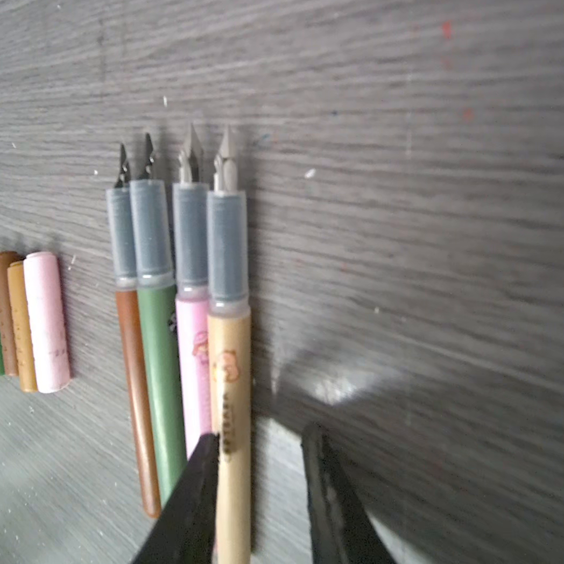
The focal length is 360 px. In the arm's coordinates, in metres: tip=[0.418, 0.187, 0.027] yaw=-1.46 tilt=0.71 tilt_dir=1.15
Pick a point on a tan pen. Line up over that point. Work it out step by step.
Tan pen: pixel (230, 365)
Going straight down, the gripper lands at: (282, 431)
Gap right in the image ≈ -0.008 m
Gap up in the image ≈ 0.020 m
Image right, in the arm's axes = (cos(yaw), sin(yaw)) = (cos(-1.46), sin(-1.46)) = (0.111, -0.994)
Image up, in the arm's axes = (-sin(yaw), cos(yaw)) = (0.994, 0.111)
Move = gap right × image right + gap up × image up = -0.008 × (0.111, -0.994) + 0.020 × (0.994, 0.111) = (0.019, 0.010) m
New position = tip + move = (0.418, 0.187) + (0.019, 0.010) = (0.437, 0.197) m
Length of the move = √(0.019² + 0.010²) = 0.021 m
Lined up before the move (within 0.02 m)? 0.021 ≥ 0.02, so no
